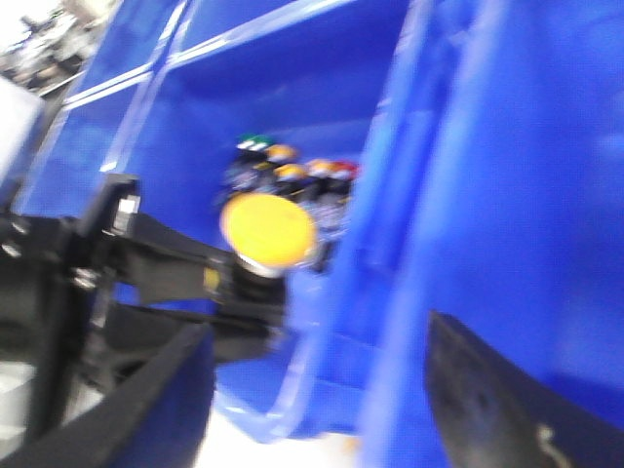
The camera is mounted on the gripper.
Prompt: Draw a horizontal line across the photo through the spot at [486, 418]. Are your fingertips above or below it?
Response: above

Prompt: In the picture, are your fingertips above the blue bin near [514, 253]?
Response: no

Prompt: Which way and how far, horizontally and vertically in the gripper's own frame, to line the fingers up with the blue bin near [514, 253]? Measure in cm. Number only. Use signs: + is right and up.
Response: (10.6, -3.3)

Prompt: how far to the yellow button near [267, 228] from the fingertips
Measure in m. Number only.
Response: 0.079

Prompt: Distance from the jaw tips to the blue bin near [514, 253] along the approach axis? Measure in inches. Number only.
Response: 5.2

